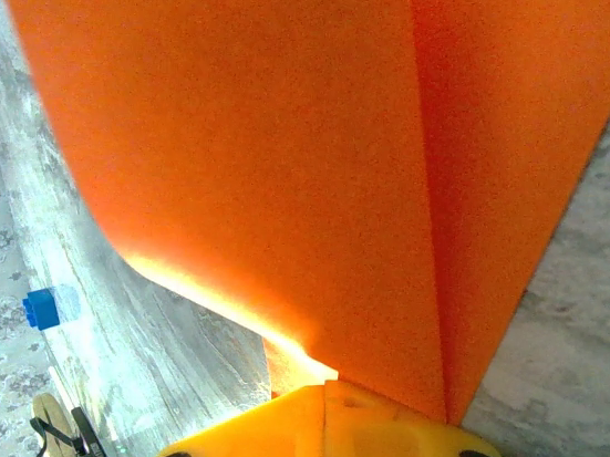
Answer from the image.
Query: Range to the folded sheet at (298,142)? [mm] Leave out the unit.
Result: 78
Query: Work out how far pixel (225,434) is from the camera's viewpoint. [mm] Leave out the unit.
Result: 69
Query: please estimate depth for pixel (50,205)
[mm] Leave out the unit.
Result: 334
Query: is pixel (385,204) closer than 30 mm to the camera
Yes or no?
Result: No
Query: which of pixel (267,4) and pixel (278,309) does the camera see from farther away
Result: pixel (278,309)
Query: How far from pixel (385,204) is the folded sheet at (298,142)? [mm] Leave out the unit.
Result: 21
